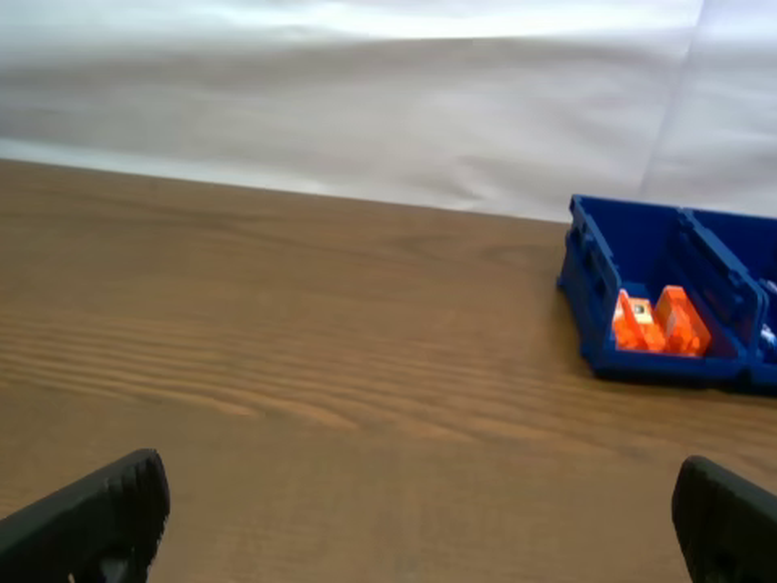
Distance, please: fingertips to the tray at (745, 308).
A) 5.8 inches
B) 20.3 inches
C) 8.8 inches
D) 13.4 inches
D)

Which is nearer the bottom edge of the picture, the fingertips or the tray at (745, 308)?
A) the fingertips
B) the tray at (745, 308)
A)

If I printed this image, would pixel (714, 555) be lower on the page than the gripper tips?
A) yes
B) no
A)

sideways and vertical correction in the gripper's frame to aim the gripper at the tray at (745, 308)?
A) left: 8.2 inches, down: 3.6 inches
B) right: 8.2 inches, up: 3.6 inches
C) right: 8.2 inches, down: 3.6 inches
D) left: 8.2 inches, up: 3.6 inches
C)

